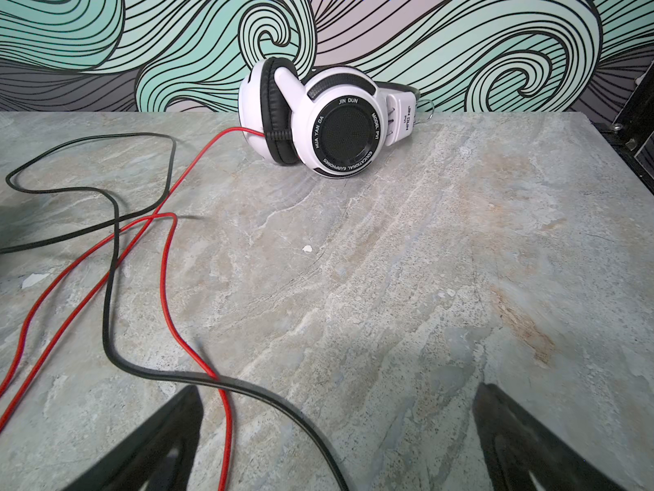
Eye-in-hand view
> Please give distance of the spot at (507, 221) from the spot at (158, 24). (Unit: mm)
516 mm.
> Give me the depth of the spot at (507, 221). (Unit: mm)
244 mm.
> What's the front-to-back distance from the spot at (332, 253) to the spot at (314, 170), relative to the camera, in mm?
46 mm.
